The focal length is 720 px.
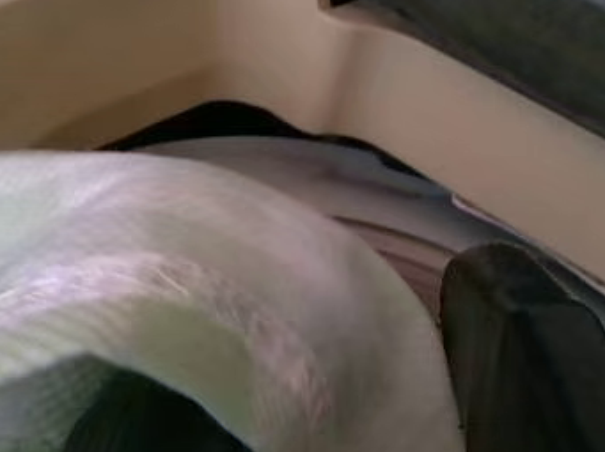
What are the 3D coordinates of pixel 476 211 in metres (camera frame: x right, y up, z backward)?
(0.093, 0.008, -0.383)

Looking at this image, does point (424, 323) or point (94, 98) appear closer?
point (424, 323)

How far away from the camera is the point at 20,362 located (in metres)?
0.061

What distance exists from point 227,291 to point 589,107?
0.286 m

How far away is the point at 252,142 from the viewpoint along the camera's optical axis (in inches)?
15.63

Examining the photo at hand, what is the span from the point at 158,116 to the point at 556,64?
0.191 m

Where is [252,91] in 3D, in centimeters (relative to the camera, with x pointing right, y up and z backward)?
(-2.7, 7.3, -39.1)

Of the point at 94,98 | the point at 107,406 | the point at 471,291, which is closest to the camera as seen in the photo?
the point at 107,406

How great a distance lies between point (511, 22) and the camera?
31.9cm

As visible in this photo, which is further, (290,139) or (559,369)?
(290,139)

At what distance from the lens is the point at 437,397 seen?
0.285 feet

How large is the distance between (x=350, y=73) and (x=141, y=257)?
0.315 metres

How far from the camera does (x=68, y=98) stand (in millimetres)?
305

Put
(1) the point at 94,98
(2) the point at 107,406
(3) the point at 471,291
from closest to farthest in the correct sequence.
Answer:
(2) the point at 107,406, (3) the point at 471,291, (1) the point at 94,98

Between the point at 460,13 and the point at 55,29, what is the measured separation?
6.96 inches

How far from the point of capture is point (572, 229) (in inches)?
13.91

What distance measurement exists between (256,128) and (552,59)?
0.162m

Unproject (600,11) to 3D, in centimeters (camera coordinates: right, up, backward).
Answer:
(12.6, 9.1, -30.3)

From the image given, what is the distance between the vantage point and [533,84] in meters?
0.321

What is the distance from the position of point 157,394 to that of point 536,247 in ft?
1.113

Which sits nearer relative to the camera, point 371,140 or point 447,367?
point 447,367

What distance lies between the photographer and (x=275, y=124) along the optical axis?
1.316 feet

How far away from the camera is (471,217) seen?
394 mm
